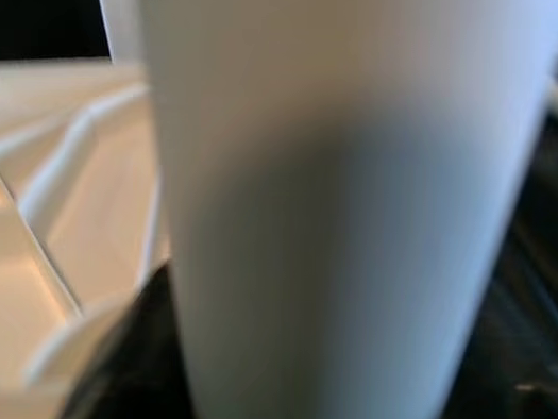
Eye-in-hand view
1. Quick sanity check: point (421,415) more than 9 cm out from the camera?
no
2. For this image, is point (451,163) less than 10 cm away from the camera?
yes
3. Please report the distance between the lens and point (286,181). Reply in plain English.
Point (286,181) sits about 5.2 cm away.
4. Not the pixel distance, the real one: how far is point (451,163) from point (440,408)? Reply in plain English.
Just about 3.7 cm.
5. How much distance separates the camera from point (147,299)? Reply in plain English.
Estimated at 7.0 cm.
